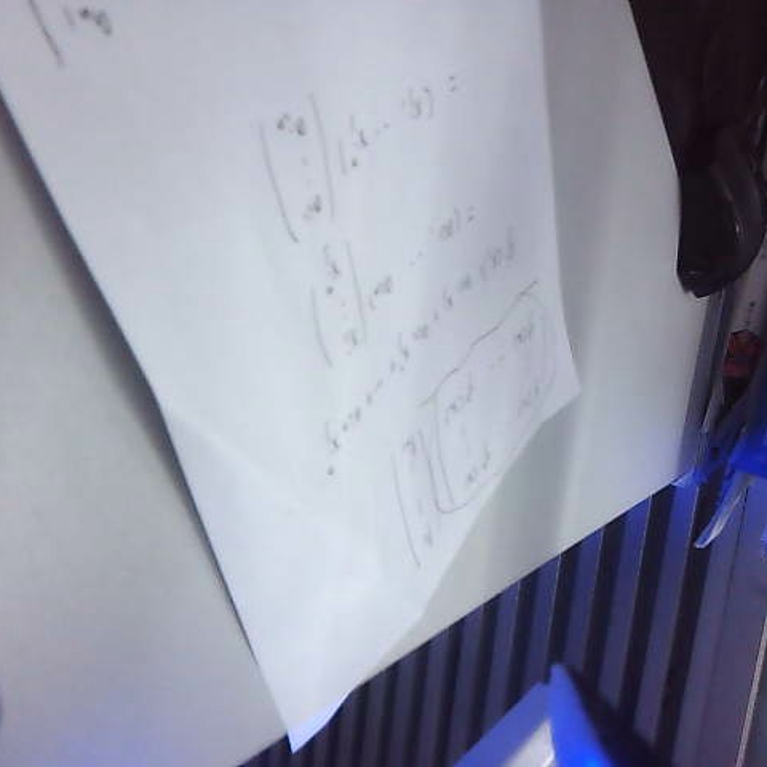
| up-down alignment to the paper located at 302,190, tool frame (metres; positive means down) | -0.034 |
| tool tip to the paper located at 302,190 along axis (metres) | 0.119 |
